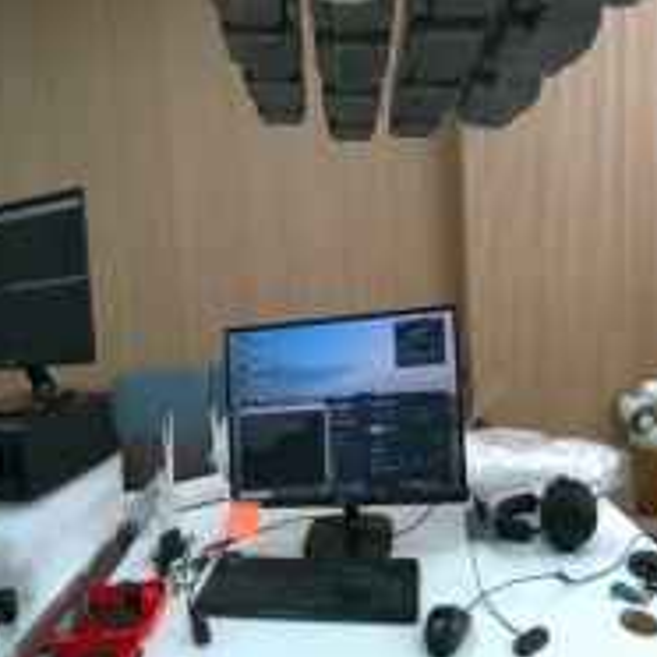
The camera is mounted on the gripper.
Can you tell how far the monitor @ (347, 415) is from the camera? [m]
1.10

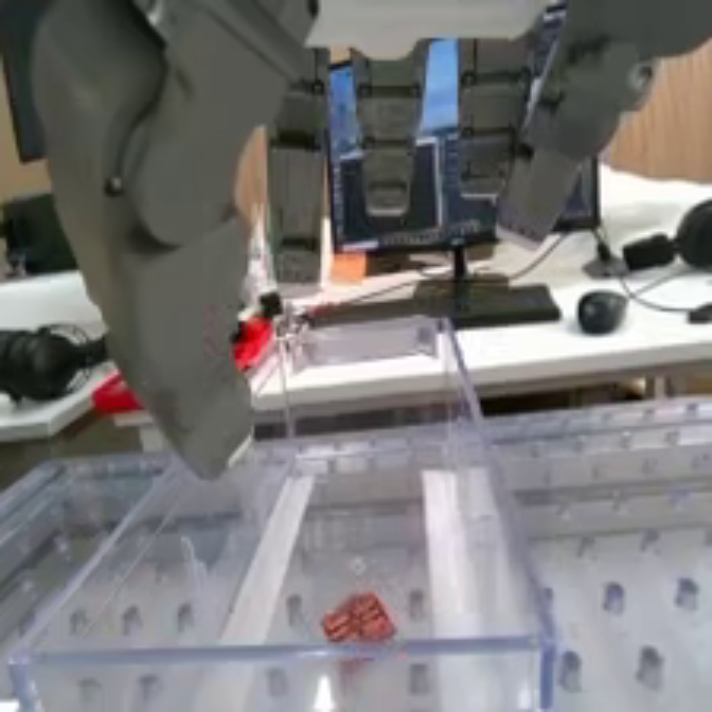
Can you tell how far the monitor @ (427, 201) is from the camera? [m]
0.91

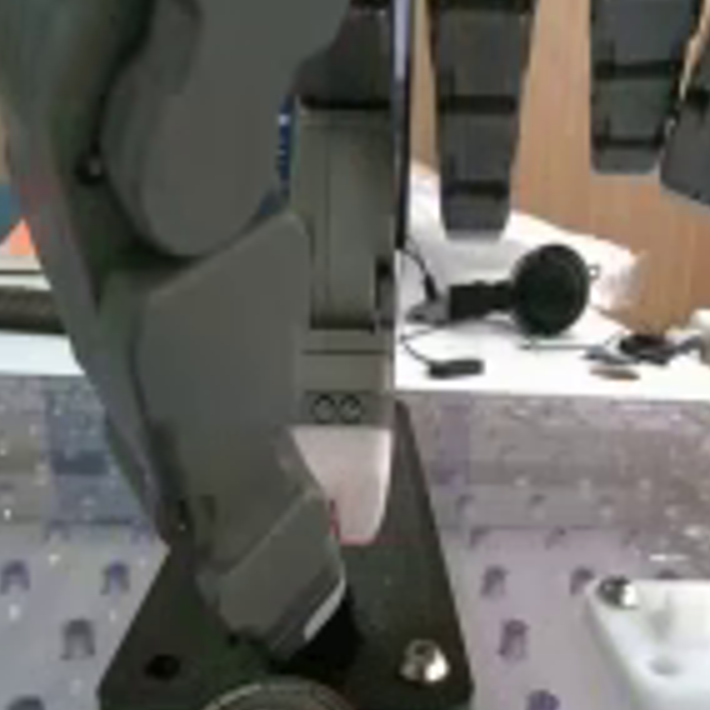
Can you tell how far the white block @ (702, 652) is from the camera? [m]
0.14

